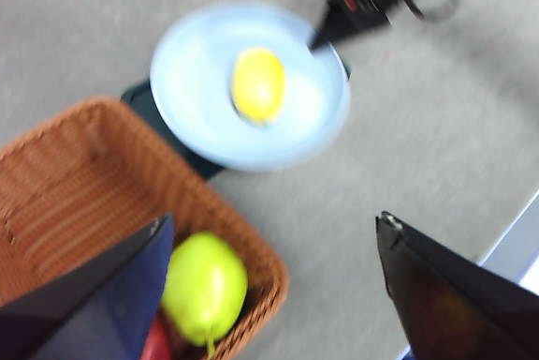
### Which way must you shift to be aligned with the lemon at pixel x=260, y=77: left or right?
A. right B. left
B. left

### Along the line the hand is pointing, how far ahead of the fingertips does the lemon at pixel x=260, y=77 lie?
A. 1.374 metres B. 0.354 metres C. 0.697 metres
B. 0.354 metres

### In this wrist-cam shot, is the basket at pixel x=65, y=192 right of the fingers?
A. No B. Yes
A. No

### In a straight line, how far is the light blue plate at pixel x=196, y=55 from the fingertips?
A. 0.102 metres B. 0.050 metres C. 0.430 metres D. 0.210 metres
C. 0.430 metres

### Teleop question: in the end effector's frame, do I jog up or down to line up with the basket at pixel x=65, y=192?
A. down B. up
A. down

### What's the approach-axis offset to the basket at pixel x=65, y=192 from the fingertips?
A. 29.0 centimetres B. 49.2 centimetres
A. 29.0 centimetres

